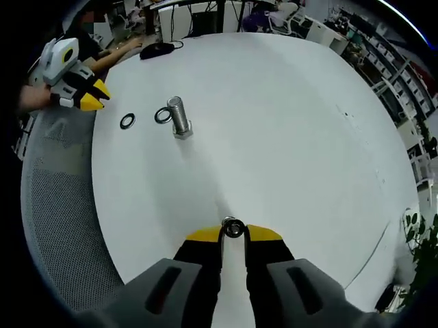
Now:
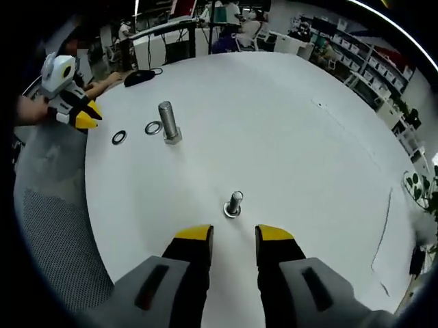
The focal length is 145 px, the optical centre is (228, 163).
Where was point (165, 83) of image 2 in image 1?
[184, 60]
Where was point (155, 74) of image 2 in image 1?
[174, 47]
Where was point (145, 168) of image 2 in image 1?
[151, 161]
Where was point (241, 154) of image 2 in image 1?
[251, 162]
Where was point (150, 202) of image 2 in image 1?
[153, 199]
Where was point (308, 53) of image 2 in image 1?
[342, 47]
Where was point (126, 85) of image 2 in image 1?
[141, 58]
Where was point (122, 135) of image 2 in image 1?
[130, 119]
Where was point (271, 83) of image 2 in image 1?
[299, 78]
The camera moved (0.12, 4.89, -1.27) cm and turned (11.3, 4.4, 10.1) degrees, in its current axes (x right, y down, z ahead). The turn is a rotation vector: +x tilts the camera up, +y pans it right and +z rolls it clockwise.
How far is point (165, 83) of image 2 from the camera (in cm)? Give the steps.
In image 1: (184, 60)
Lens distortion: too large to triangulate
Estimated depth ≈ 34.2 cm
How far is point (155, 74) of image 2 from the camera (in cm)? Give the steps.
In image 1: (174, 47)
Lens distortion: too large to triangulate
Estimated depth ≈ 37.0 cm
